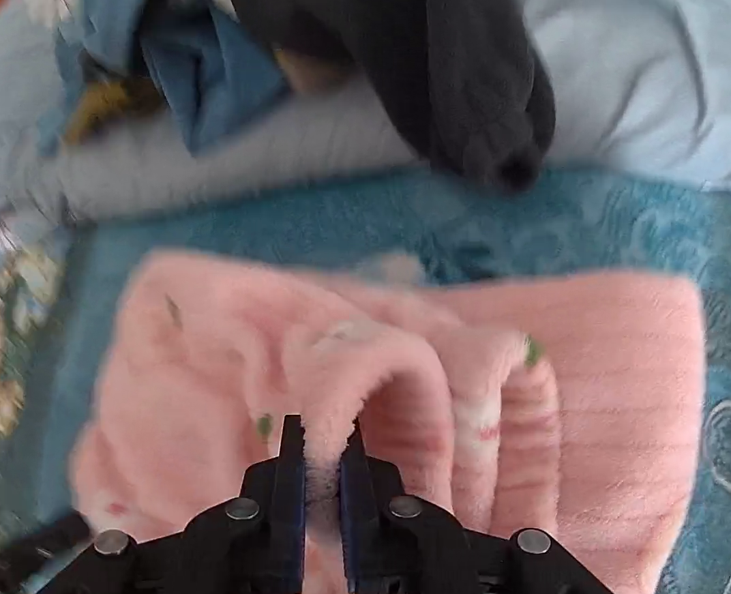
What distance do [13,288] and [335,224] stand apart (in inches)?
23.71

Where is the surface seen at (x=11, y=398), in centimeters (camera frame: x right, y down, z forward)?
(-49.3, 13.9, 41.9)

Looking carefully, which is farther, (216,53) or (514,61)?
(216,53)

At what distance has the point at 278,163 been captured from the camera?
27.6cm

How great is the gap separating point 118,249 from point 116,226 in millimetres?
36

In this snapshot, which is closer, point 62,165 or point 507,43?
point 507,43

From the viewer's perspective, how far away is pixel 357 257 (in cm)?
26.2

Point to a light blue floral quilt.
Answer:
(657, 76)

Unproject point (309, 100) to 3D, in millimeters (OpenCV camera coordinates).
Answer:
(-34, -132, 258)

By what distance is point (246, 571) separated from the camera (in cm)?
6.0

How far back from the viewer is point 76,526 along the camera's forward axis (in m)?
0.178

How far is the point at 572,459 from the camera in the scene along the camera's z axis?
11.9cm

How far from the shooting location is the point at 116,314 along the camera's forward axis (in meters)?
0.352

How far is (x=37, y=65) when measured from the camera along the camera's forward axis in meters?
0.446

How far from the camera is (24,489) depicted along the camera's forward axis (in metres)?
0.349

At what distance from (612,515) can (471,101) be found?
0.166m

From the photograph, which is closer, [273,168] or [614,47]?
[614,47]

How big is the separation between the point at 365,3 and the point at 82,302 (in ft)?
1.364
